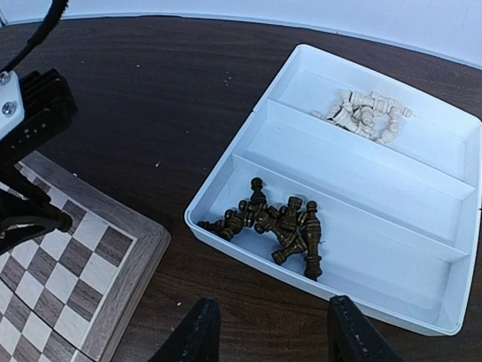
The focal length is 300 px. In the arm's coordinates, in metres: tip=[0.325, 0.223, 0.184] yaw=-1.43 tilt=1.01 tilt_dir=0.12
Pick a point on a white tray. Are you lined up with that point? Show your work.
White tray: pixel (400, 202)
Spot straight below the gripper: (267, 324)
Offset right in the picture: about 0.144 m
Offset up in the picture: about 0.116 m
Picture right, in the arm's axes = (cos(yaw), sin(yaw)) = (cos(-1.43), sin(-1.43)) = (0.140, -0.990)
Picture up, in the arm's axes = (-sin(yaw), cos(yaw)) = (0.990, 0.140)
Move = offset right * picture right + offset up * picture up = 0.144 * (0.140, -0.990) + 0.116 * (0.990, 0.140) = (0.135, -0.126) m
Target = tip + move = (0.325, 0.223) + (0.135, -0.126) = (0.460, 0.097) m
Distance to move = sqrt(0.135^2 + (-0.126)^2) = 0.185 m
Lined up (within 0.02 m)? 0.185 >= 0.02, so no
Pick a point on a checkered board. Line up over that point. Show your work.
Checkered board: pixel (55, 278)
Spot straight below the gripper: (267, 324)
Offset right in the picture: about -0.201 m
Offset up in the picture: about 0.018 m
Picture right, in the arm's axes = (cos(yaw), sin(yaw)) = (cos(-1.43), sin(-1.43)) = (0.140, -0.990)
Picture up, in the arm's axes = (-sin(yaw), cos(yaw)) = (0.990, 0.140)
Move = offset right * picture right + offset up * picture up = -0.201 * (0.140, -0.990) + 0.018 * (0.990, 0.140) = (-0.010, 0.202) m
Target = tip + move = (0.325, 0.223) + (-0.010, 0.202) = (0.315, 0.425) m
Distance to move = sqrt((-0.010)^2 + 0.202^2) = 0.202 m
Lined up before moving (within 0.02 m)? 0.202 >= 0.02, so no
